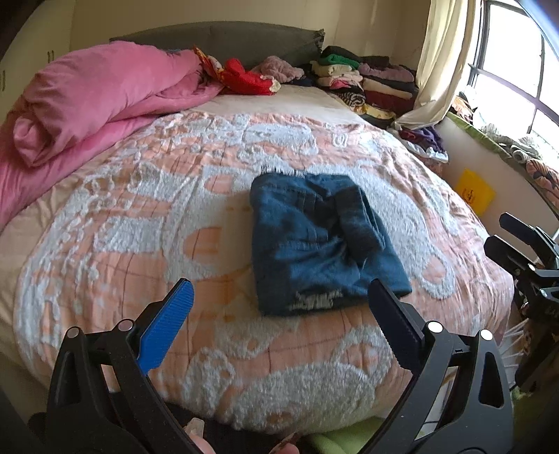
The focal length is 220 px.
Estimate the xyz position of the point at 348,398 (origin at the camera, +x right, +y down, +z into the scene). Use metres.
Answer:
(0.069, 0.177, 0.154)

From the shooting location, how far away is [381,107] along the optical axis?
4.894 ft

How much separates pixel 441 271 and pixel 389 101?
1.767 meters

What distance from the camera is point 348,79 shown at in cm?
138.8

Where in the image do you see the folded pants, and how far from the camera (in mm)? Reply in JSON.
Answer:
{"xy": [321, 240], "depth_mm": 212}

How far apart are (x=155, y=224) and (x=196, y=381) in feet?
0.658

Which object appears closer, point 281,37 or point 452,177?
point 452,177

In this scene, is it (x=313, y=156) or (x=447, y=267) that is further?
(x=313, y=156)

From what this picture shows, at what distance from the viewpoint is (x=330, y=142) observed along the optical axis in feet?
1.730

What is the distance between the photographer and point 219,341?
6.96 inches

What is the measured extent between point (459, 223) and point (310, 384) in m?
0.463

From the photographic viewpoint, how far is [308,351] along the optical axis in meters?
0.184

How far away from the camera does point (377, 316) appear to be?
9.2 cm

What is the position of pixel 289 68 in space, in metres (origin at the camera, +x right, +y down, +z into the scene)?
(0.082, -1.245, 1.420)

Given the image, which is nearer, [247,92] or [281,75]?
[247,92]

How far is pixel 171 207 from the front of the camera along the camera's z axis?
0.283 meters

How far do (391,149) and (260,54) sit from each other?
1637 mm

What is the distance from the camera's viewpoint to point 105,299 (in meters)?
0.168
